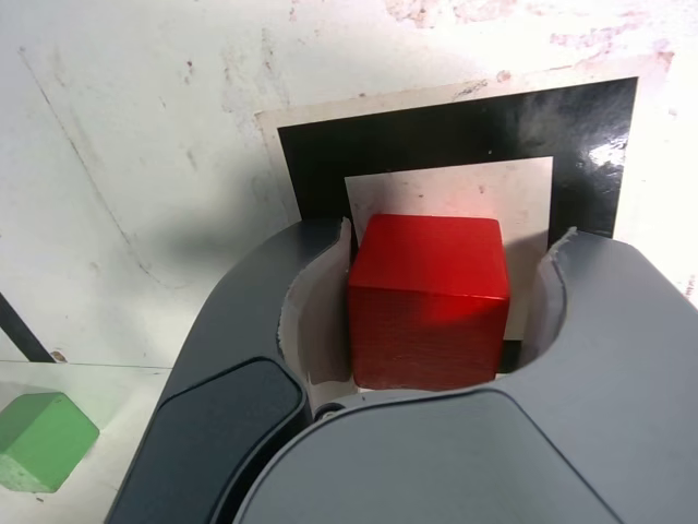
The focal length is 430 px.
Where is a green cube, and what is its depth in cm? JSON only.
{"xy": [47, 436], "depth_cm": 24.3}
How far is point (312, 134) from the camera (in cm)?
13.1
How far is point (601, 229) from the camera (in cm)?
12.8
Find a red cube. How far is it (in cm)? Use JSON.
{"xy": [428, 278], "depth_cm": 10.9}
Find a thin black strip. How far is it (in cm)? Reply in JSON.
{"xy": [29, 348], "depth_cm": 23.6}
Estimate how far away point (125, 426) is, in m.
0.262
